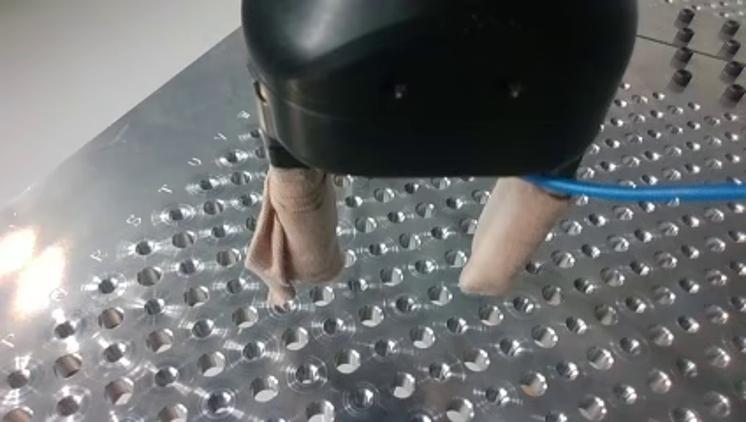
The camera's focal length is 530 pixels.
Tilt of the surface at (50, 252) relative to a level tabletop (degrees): 0°
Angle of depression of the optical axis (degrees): 46°
